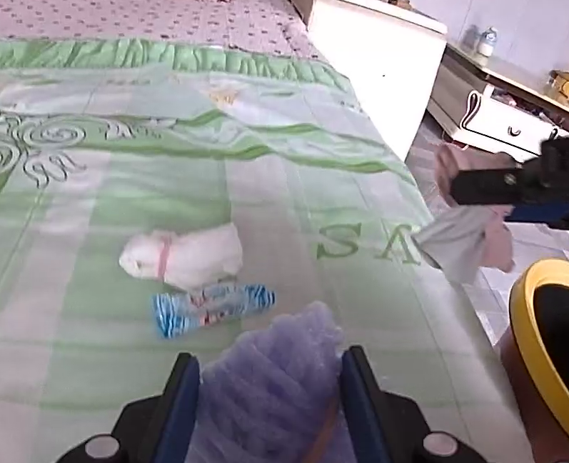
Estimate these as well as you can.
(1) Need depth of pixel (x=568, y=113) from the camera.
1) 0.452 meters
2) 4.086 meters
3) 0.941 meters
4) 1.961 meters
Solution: 4)
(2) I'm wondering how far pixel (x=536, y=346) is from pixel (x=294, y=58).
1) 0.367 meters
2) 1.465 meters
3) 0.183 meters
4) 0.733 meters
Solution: 4)
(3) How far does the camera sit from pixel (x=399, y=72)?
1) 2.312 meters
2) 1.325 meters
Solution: 2)
